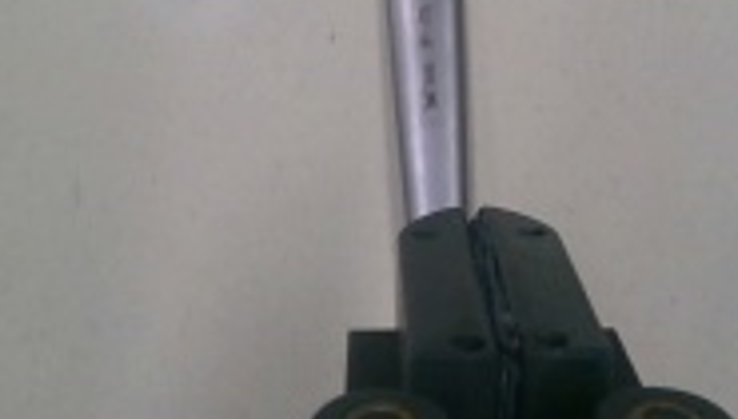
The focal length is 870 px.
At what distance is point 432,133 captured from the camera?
151mm

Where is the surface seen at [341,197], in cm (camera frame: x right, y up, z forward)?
(-0.5, 0.2, 15.1)

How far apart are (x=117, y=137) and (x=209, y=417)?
5.1 cm

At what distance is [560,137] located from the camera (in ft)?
0.498

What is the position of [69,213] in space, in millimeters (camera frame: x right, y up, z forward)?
(-51, -1, 151)

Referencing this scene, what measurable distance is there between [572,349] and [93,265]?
9.9cm

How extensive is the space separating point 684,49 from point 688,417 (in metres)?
0.101

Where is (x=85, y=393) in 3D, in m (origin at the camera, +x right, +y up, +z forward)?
(-0.047, -0.031, 0.146)

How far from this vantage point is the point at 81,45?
15.6cm

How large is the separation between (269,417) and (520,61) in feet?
0.248

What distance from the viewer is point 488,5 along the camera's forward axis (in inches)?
6.13

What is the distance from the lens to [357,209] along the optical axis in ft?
0.493

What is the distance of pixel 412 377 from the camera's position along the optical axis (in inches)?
3.00

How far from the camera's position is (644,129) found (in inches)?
5.98

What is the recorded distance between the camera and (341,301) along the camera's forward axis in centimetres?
14.8

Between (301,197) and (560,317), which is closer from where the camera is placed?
(560,317)

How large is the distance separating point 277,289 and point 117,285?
1.07 inches

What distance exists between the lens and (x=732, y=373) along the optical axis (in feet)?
0.476

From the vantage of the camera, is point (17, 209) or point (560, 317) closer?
point (560, 317)

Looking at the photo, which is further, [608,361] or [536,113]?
[536,113]
